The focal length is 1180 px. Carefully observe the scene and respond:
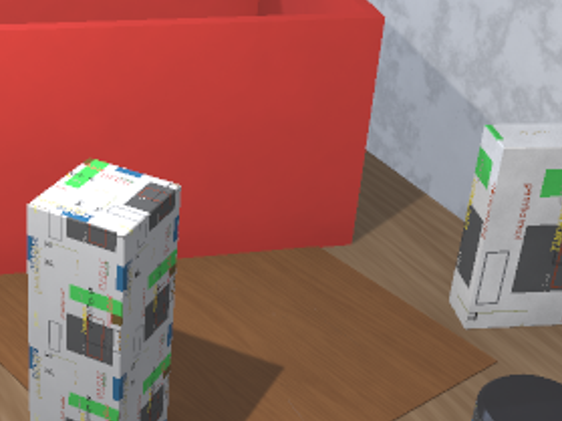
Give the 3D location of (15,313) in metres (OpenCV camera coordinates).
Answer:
(-0.213, 0.082, 0.934)

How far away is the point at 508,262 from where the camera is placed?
0.954 meters

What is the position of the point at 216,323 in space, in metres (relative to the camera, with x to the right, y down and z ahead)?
(-0.052, 0.091, 0.950)

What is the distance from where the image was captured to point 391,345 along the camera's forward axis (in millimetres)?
948

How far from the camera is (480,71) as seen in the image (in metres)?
1.361

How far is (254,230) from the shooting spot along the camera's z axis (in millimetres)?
1038

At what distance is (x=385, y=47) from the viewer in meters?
1.502

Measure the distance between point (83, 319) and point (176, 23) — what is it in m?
0.291

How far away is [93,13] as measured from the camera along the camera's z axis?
3.916 feet

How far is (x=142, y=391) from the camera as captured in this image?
774 mm

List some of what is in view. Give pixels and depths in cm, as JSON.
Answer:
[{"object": "box", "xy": [101, 317], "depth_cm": 71.6}]

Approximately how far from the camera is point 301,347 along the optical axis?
0.933 metres
